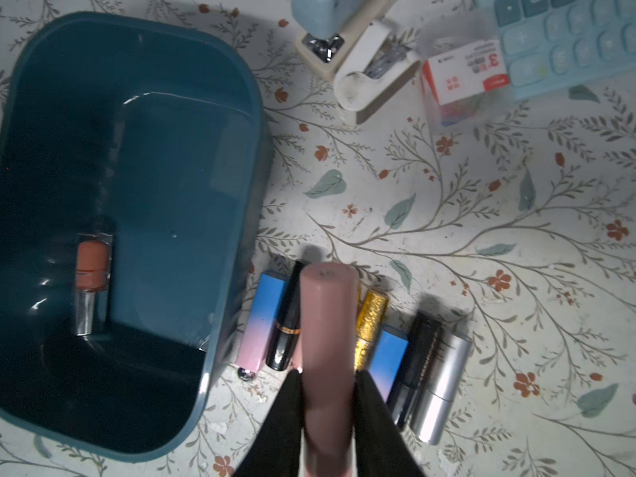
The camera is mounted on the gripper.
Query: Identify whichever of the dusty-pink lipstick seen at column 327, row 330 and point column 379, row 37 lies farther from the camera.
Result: point column 379, row 37
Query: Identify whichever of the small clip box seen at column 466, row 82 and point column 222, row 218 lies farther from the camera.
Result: point column 222, row 218
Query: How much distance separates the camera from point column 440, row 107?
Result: ~18.1cm
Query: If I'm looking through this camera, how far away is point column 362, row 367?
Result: ~19.9cm
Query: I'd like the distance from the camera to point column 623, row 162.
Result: ~18.6cm
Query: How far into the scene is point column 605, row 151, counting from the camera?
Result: ~18.8cm
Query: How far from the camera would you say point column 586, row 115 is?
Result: ~18.9cm
